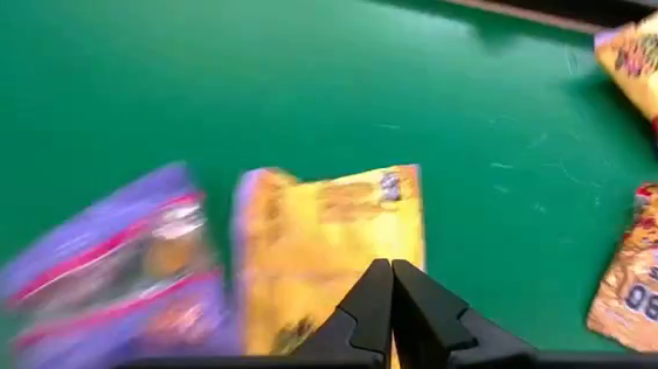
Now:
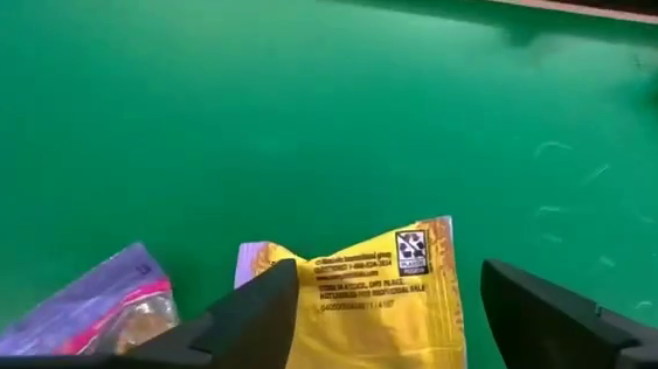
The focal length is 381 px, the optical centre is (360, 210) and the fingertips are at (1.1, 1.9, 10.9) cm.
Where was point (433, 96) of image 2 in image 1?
[414, 75]
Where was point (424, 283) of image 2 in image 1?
[397, 206]
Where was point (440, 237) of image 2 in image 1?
[410, 177]
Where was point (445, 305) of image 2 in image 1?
[411, 224]
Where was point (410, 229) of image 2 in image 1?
[388, 170]
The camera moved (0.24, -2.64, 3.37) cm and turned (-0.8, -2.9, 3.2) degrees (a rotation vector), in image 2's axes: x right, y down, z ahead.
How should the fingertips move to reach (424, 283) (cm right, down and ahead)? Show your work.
Same point in image 1: (397, 206)
Lens distortion: small
With the camera's turn undone = (397, 206) rotated by (0.8, 2.9, -3.2) degrees = (416, 198)
Disparity in y = 198 − 283 = -85 px
Pixels from centre = 198 − 210 = -12 px
Depth = (focal length × move down − pixels from centre × move ahead) / disparity = (381 × (-2.64) − (-12) × 3.37) / (-85) = (-1005.84 − (-40.44)) / (-85) = -965.4 / (-85) = 11.4 cm
Right of the camera = (x − centre x) × depth / focal length = (424 − 360) × 11.4 / 381 = 1.9 cm
Down from the camera = (y − centre y) × depth / focal length = (283 − 210) × 11.4 / 381 = 2.2 cm
Offset = (right, down, depth) − fingertips = (1.9, 2.2, 11.4) − (1.1, 1.9, 10.9) = (0.8, 0.3, 0.5) cm
Would the fingertips close on that exact spot? yes
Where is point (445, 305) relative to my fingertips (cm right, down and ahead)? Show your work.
Same point in image 1: (411, 224)
Lens distortion: small
With the camera's turn undone = (411, 224) rotated by (0.8, 2.9, -3.2) degrees = (431, 215)
Disparity in y = 215 − 305 = -90 px
Pixels from centre = 215 − 210 = 5 px
Depth = (focal length × move down − pixels from centre × move ahead) / disparity = (381 × (-2.64) − 5 × 3.37) / (-90) = (-1005.84 − 16.85) / (-90) = -1022.69 / (-90) = 11.4 cm
Right of the camera = (x − centre x) × depth / focal length = (445 − 360) × 11.4 / 381 = 2.5 cm
Down from the camera = (y − centre y) × depth / focal length = (305 − 210) × 11.4 / 381 = 2.8 cm
Offset = (right, down, depth) − fingertips = (2.5, 2.8, 11.4) − (1.1, 1.9, 10.9) = (1.4, 0.9, 0.5) cm
Would the fingertips close on that exact spot? maybe
